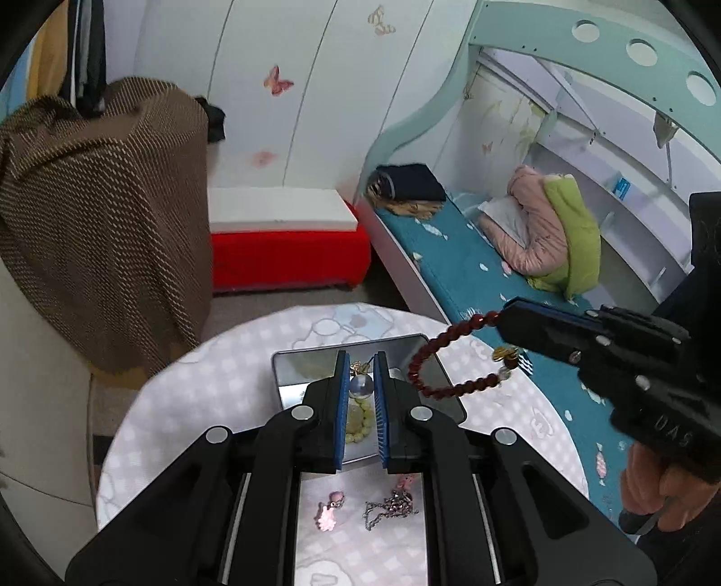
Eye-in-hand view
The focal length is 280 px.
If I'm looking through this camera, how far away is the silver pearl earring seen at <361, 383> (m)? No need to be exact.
0.12 metres
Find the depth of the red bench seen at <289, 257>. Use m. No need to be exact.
1.08 metres
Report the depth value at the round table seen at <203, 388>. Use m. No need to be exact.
0.22 metres
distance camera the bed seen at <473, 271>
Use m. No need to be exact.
1.07 metres
